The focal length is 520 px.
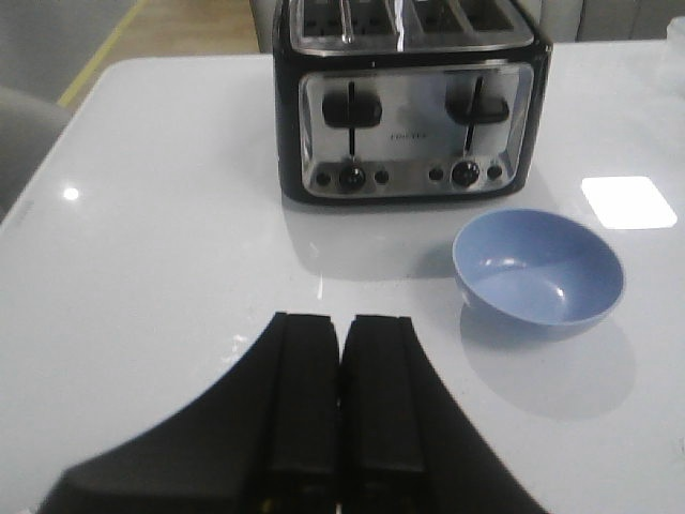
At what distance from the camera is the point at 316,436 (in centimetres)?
7.8

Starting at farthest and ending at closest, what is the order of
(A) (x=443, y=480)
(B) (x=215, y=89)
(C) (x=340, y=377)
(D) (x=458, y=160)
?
(B) (x=215, y=89) → (D) (x=458, y=160) → (C) (x=340, y=377) → (A) (x=443, y=480)

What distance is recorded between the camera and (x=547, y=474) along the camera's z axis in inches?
14.01

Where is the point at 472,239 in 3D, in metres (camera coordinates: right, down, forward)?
(0.115, 0.005, 0.466)

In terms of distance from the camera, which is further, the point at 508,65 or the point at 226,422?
the point at 508,65

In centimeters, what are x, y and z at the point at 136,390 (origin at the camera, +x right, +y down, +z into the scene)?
(-16.0, 12.1, 40.8)

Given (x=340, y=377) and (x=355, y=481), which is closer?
(x=355, y=481)

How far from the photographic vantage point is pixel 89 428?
0.385 metres

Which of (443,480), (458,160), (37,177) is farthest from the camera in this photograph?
(37,177)

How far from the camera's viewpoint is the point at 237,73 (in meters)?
0.806

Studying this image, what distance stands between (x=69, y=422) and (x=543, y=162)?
21.39 inches

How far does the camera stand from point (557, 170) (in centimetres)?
60.9

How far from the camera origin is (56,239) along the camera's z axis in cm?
53.8

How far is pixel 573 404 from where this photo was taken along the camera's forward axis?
39.4 centimetres

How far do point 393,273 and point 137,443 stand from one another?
431mm

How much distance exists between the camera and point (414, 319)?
1.489ft

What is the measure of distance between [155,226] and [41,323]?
141 millimetres

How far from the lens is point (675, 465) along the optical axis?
1.177 feet

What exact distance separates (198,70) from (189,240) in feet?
1.271

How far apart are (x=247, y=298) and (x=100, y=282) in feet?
0.468

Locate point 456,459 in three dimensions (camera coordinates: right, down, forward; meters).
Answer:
(0.016, 0.031, 0.073)

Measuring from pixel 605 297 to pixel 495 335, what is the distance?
0.295 feet

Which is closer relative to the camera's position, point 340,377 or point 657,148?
point 340,377
